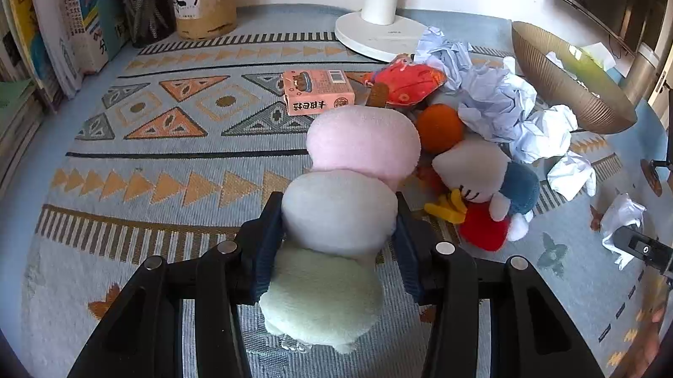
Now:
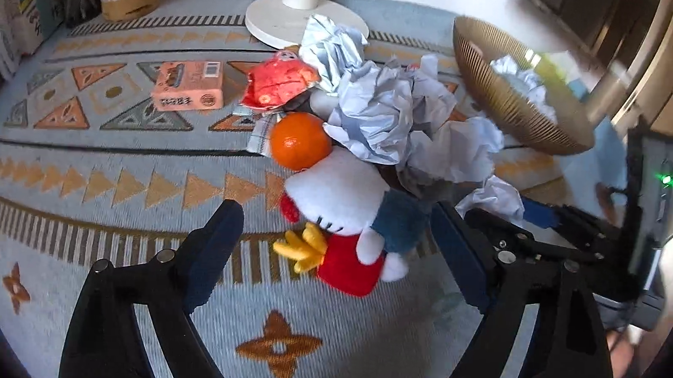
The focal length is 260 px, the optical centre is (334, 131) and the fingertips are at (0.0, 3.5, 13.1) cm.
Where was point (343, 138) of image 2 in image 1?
[473, 122]
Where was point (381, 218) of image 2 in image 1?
[507, 184]
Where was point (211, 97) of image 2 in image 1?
[344, 100]
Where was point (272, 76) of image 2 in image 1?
[405, 78]
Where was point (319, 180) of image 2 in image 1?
[462, 156]
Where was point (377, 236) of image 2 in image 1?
[504, 199]
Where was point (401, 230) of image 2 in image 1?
[525, 190]
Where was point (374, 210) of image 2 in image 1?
[501, 178]
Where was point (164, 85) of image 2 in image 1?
[295, 90]
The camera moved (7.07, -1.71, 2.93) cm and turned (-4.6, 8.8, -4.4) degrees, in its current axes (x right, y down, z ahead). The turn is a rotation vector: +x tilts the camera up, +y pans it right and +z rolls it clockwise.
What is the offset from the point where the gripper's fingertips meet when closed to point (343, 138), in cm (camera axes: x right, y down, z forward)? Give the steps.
Match in image 1: (473, 122)
Lens distortion: too large to triangulate
Depth by eye ≈ 14.3 cm
Right of the camera = (x − centre x) × depth ÷ focal length = (343 − 334) × 14.3 ÷ 260 = 0.5 cm
Down from the camera = (y − centre y) × depth ÷ focal length = (138 − 131) × 14.3 ÷ 260 = 0.4 cm
Offset = (right, down, depth) − fingertips = (0.5, 0.4, 14.3) − (0.0, 3.5, 13.1) = (0.5, -3.1, 1.2) cm
Would the fingertips close on that exact spot? no
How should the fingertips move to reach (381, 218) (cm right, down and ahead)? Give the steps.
Match in image 1: (507, 184)
Lens distortion: too large to triangulate
Depth by eye ≈ 13.2 cm
Right of the camera ≈ 2.5 cm
Down from the camera ≈ 4.7 cm
Offset = (right, down, depth) − fingertips = (2.5, 4.7, 13.2) − (0.0, 3.5, 13.1) = (2.5, 1.2, 0.1) cm
Would the fingertips close on that exact spot? maybe
